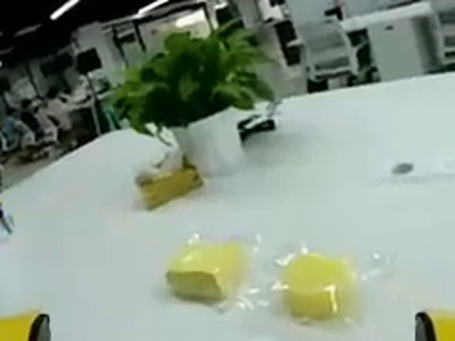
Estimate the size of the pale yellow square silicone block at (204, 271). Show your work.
True size ~ 9.6 cm
Edges: (167, 271), (243, 271)
Size in the image = 243 - 167 = 76 px
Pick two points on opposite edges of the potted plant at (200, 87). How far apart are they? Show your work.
True size ~ 28.7 cm
Edges: (172, 133), (239, 27)
Size in the image = sqrt((239 - 172)**2 + (133 - 27)**2) = 125 px
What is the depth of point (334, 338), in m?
0.340
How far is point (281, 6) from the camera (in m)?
5.421
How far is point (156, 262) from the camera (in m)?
0.600
